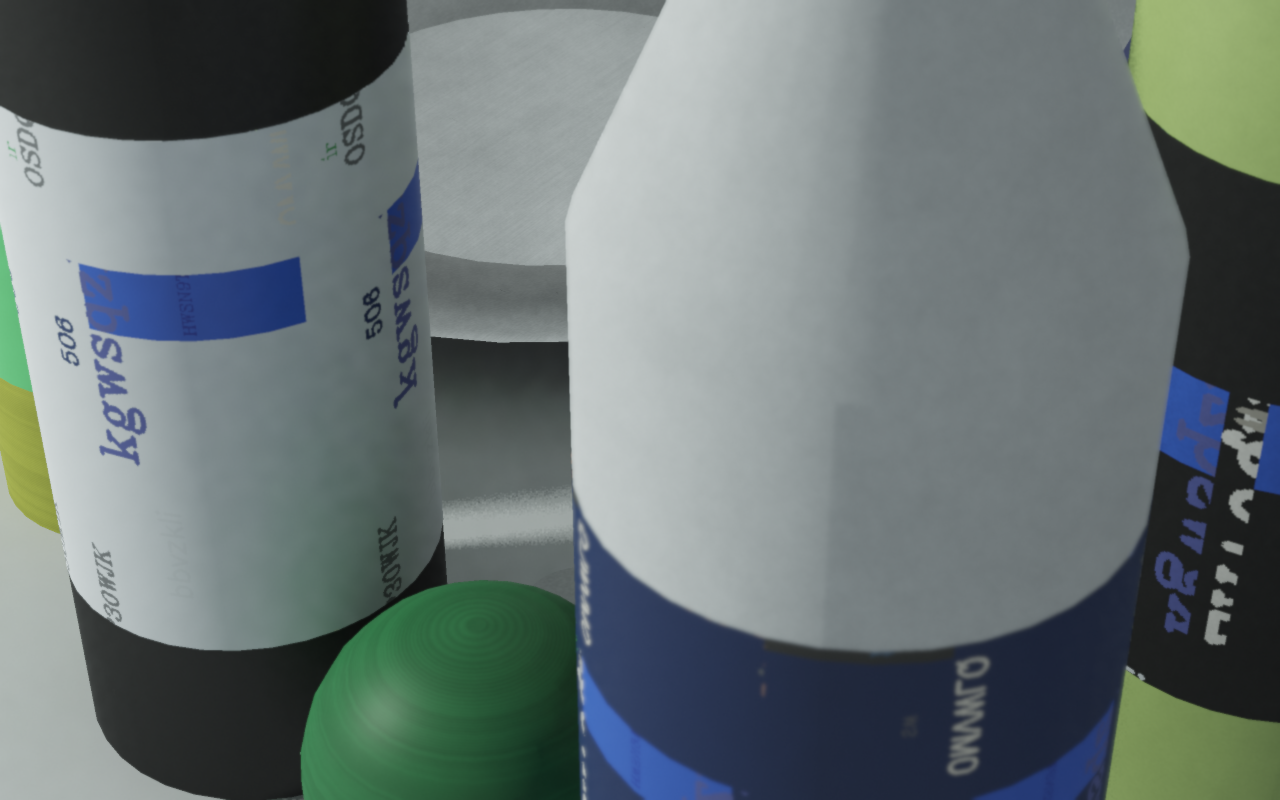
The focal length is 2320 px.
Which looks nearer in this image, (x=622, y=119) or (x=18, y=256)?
(x=622, y=119)

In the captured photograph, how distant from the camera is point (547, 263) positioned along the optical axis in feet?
2.033

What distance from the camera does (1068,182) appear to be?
0.255 m

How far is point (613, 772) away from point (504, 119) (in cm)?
39.6

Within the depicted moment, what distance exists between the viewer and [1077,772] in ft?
0.998

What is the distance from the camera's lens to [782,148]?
25.2cm

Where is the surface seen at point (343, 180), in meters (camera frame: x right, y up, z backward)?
(-0.050, 0.037, -0.396)

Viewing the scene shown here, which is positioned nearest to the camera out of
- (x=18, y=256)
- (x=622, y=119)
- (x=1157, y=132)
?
(x=622, y=119)

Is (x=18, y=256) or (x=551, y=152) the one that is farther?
(x=551, y=152)

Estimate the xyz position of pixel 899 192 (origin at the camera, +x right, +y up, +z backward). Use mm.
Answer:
(28, 22, -250)

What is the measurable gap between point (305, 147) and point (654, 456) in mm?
136

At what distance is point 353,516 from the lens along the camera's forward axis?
43.4cm

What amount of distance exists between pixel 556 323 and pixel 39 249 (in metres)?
0.194

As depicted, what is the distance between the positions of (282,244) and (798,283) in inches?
6.33

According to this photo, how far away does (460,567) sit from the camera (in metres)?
0.523

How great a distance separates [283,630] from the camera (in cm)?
44.0

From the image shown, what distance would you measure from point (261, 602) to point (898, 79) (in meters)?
0.224

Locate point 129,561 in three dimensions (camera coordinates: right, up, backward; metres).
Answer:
(-0.095, -0.030, -0.433)

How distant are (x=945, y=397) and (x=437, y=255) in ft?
1.246

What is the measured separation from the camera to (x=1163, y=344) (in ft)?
0.893

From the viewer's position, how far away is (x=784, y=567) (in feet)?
0.888

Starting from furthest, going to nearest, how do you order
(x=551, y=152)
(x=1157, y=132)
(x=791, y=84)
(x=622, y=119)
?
(x=551, y=152) → (x=1157, y=132) → (x=622, y=119) → (x=791, y=84)
